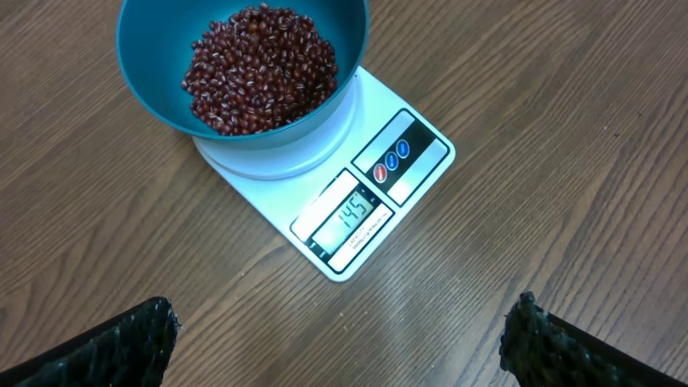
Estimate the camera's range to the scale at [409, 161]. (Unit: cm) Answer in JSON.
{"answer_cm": 29.0}
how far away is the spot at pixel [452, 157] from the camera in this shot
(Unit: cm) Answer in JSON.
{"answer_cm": 29.3}
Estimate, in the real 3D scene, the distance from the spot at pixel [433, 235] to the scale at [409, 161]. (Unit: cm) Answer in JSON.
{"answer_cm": 6.5}
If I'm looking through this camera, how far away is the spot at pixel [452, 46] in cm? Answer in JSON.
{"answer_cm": 33.5}
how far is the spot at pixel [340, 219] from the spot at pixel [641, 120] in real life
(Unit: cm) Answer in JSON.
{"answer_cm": 28.8}
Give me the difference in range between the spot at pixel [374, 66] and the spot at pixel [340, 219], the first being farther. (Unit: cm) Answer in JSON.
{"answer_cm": 5.4}
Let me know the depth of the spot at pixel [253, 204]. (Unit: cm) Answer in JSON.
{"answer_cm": 27.8}
